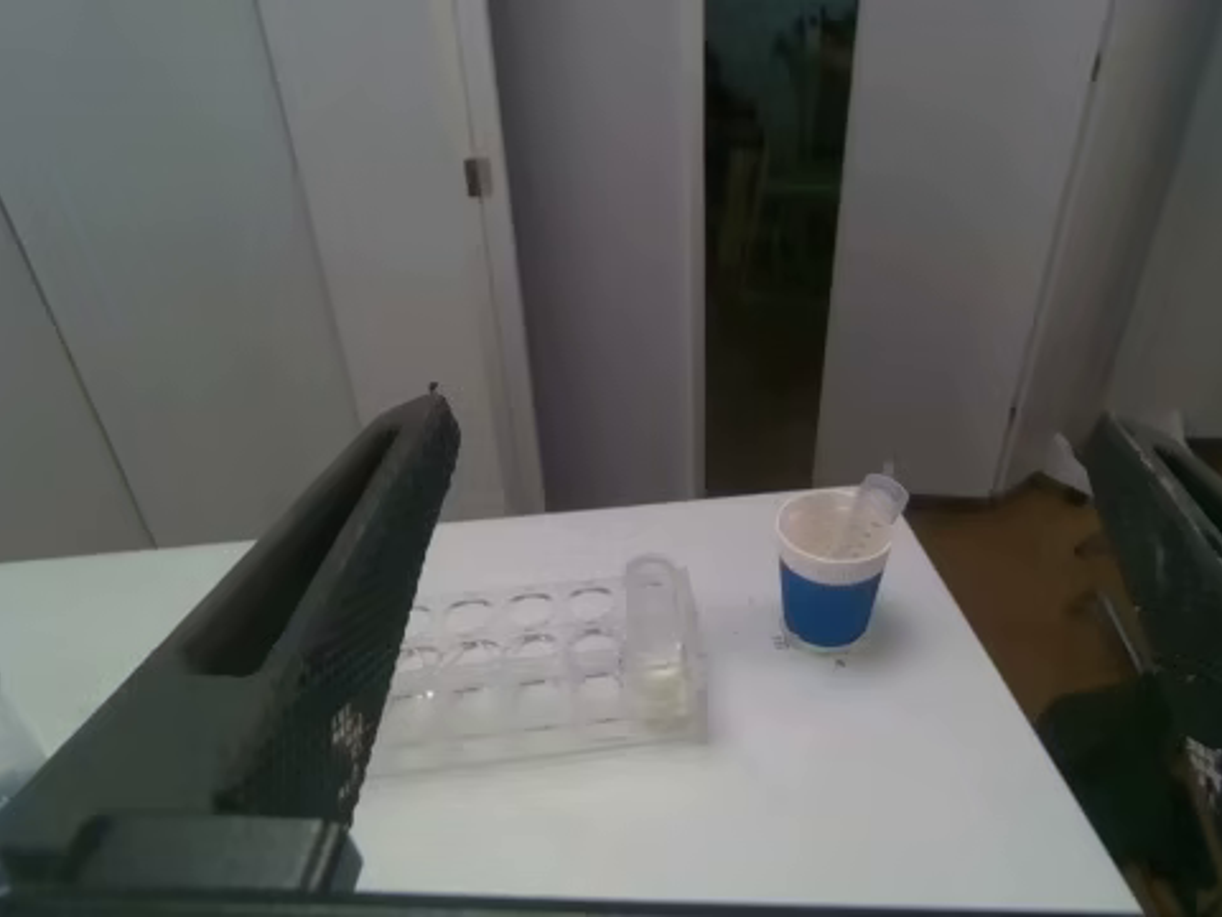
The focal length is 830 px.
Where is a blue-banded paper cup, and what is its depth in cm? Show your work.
Location: (828, 587)
Edge pixels: (833, 490), (833, 648)
Apparent size = 648 − 490 = 158 px
Physical size ≈ 10.5 cm
Depth = focal length × physical size / apparent size = 830 × 10.5 / 158 = 55.2 cm
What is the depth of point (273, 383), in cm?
133.7
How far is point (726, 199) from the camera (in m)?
2.476
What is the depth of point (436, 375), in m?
1.186
